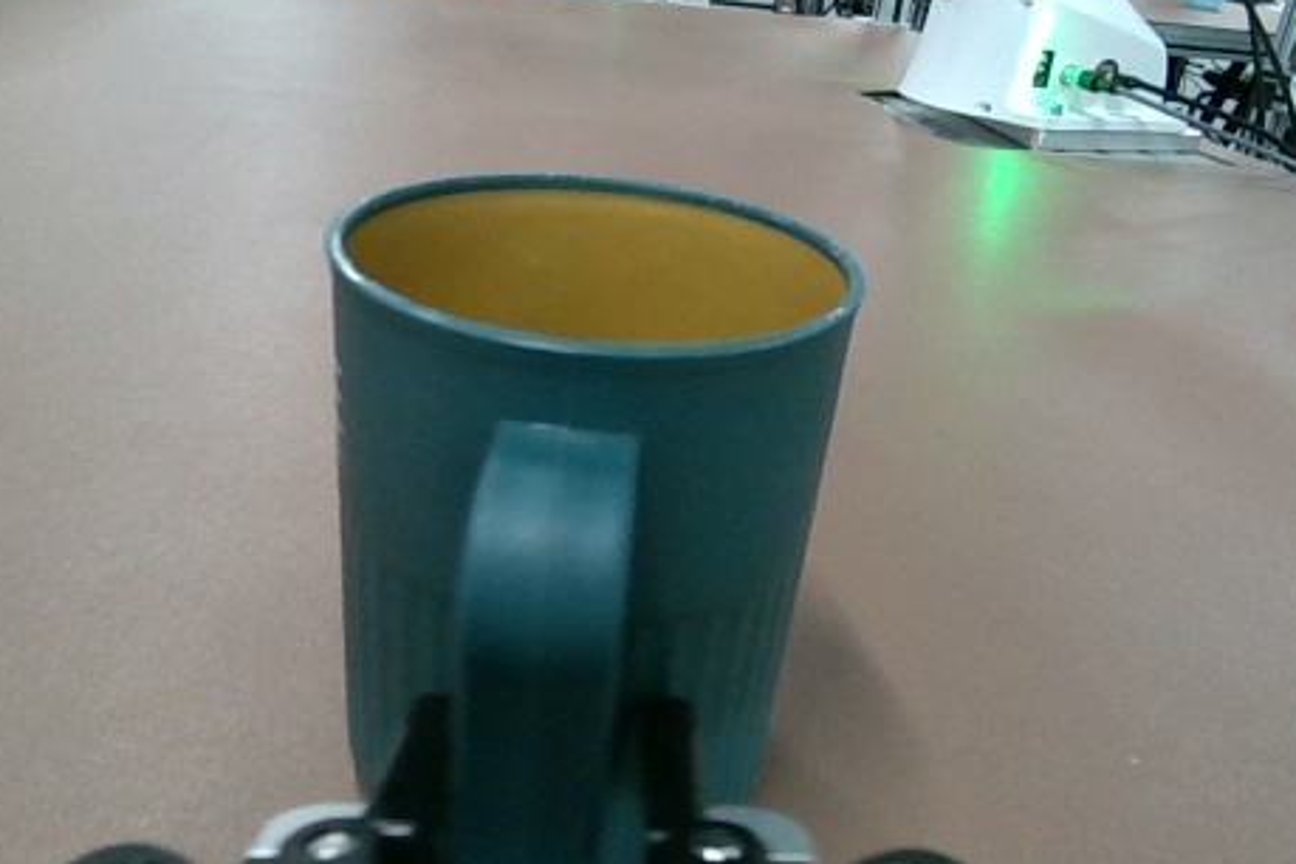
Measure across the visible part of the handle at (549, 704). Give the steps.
Physical size ≈ 1.7 cm
Opposite edges: (459, 698), (614, 710)
Apparent size = √((614 − 459)² + (710 − 698)²) = 155 px
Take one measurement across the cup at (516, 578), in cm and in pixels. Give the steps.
Physical size ≈ 6.7 cm
Opposite edges: (345, 578), (797, 578)
Apparent size = 797 − 345 = 452 px
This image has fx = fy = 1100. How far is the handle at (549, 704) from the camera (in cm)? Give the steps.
Distance from the camera = focal length × physical size / apparent size = 1100 × 1.7 / 155 = 12.1 cm
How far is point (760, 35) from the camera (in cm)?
115.0
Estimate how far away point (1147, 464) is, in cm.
32.1
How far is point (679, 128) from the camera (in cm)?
70.0
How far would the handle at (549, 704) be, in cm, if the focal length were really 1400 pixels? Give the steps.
Distance from the camera = focal length × physical size / apparent size = 1400 × 1.7 / 155 = 15.4 cm
